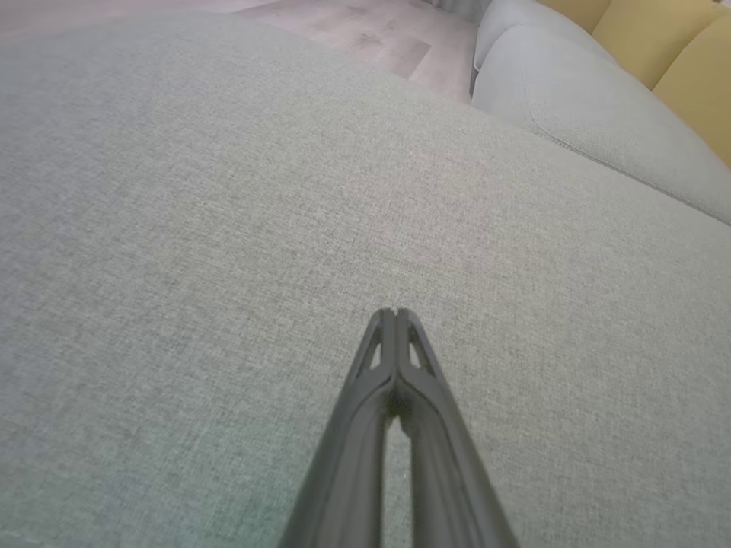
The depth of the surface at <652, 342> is one hundred ninety-five millimetres.
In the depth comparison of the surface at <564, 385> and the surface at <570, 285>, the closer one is the surface at <564, 385>.
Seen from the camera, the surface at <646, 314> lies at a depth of two hundred nine millimetres.
